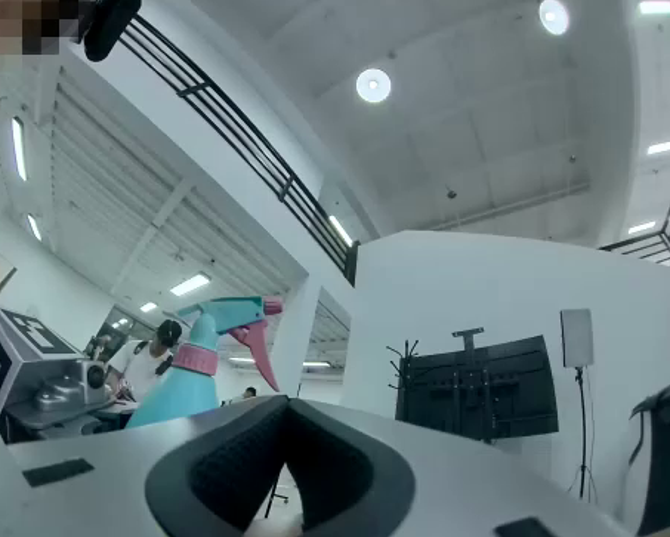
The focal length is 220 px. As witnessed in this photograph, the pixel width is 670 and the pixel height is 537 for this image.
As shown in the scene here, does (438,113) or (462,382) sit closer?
(462,382)

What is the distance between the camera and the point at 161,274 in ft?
9.731

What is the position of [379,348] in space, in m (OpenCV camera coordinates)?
(0.495, 0.851, 2.340)

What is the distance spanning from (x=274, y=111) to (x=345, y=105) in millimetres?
1167

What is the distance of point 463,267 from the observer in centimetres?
234.5

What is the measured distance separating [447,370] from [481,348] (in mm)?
311

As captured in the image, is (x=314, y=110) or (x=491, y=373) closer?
(x=491, y=373)

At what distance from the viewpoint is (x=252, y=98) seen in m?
2.771

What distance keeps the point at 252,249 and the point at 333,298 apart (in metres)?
1.096

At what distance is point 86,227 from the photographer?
221.4 cm

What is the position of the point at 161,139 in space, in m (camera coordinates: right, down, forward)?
(-1.293, -1.052, 1.300)

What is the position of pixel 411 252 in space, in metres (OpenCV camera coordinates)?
(0.984, -0.212, 2.864)

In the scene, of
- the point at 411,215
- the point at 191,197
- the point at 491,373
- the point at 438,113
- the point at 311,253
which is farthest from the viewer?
the point at 411,215

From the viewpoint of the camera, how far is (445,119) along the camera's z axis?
10.870 ft

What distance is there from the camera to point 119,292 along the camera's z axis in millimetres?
3656

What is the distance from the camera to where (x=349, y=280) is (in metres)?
3.238

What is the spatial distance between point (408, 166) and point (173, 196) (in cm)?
390.3

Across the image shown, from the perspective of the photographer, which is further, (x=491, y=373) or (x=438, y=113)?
(x=438, y=113)

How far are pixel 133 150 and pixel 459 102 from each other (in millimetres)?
4461

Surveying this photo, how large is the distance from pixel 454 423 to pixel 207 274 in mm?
3204

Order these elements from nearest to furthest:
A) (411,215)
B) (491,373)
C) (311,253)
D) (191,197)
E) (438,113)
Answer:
(491,373) → (191,197) → (311,253) → (438,113) → (411,215)

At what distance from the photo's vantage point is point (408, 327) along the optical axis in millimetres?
2284

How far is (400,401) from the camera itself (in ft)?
5.302
